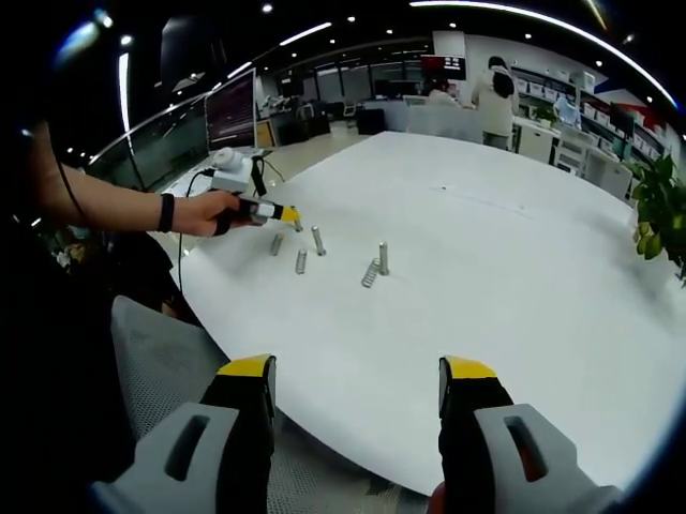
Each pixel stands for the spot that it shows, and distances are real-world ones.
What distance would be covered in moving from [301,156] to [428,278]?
3785 mm

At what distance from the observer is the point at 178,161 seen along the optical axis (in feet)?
12.486

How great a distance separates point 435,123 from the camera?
106.6 cm

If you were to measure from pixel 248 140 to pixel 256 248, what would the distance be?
0.314 meters

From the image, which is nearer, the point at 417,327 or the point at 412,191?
the point at 417,327

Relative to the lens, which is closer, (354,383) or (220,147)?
(354,383)

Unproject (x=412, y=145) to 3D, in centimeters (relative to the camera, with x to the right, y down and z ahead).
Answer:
(26.0, -50.6, 86.8)

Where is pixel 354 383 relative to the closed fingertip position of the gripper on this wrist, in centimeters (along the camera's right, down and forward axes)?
(-0.1, 8.0, 11.1)

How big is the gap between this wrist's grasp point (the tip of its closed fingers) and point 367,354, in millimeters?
147

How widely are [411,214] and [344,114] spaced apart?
5.385 m

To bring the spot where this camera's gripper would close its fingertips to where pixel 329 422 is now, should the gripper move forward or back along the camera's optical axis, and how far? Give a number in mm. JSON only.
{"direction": "forward", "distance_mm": 78}

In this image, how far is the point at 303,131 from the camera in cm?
427.3

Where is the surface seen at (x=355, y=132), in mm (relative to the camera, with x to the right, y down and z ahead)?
(73, -2861, 4432)

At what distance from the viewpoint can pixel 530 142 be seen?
1749 millimetres

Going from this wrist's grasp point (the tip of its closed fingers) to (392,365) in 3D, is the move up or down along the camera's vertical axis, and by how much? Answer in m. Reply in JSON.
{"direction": "down", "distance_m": 0.061}

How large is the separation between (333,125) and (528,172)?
5174 mm

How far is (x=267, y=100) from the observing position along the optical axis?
13.717 feet

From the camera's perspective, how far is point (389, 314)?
0.300 metres

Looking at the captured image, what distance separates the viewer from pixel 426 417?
0.634 ft

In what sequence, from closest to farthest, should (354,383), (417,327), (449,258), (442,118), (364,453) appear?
1. (364,453)
2. (354,383)
3. (417,327)
4. (449,258)
5. (442,118)

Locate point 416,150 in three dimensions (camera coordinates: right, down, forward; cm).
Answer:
(25.7, -44.5, 80.3)

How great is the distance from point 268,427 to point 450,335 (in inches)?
9.95

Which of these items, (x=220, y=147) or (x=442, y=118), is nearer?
(x=220, y=147)

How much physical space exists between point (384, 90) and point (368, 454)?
5.705 metres

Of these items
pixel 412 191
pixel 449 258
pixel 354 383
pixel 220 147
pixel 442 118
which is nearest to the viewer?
pixel 354 383

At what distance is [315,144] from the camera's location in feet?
13.445

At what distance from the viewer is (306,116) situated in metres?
4.372
